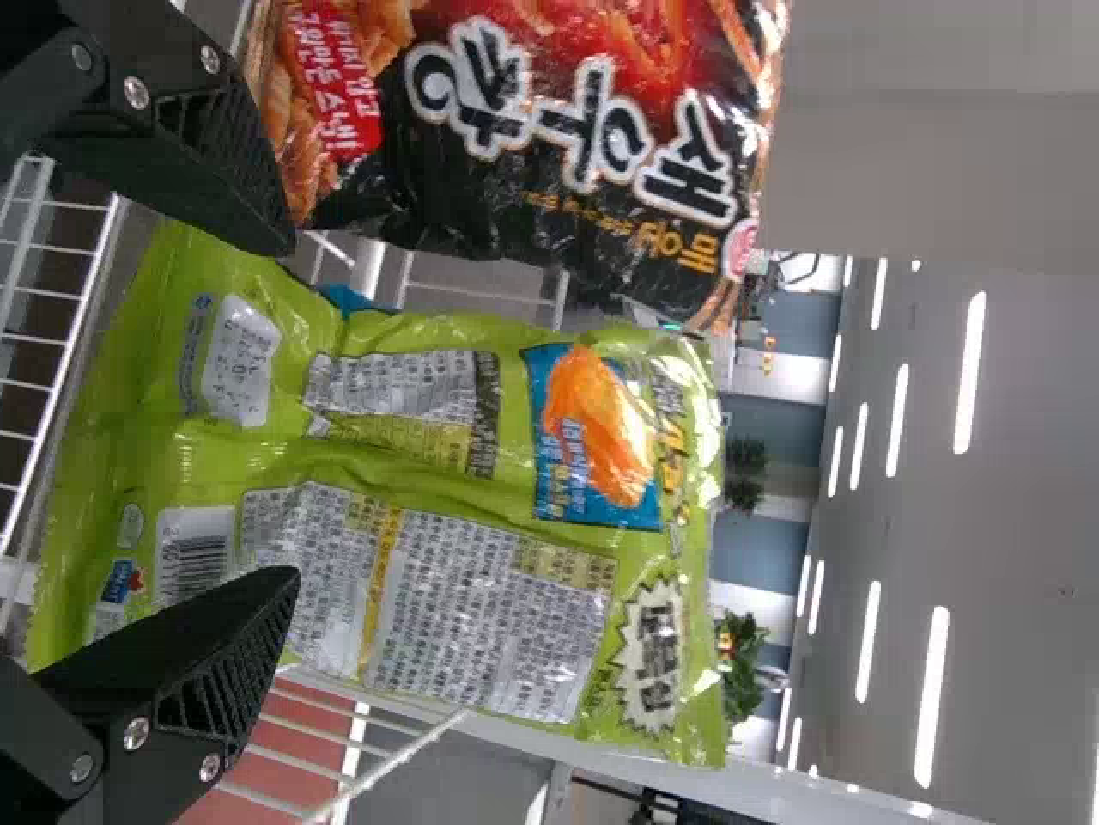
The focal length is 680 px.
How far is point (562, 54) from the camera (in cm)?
23.1
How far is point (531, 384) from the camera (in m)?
0.236
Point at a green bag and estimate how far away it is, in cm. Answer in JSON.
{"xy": [430, 516], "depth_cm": 21.7}
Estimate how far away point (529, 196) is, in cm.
24.5
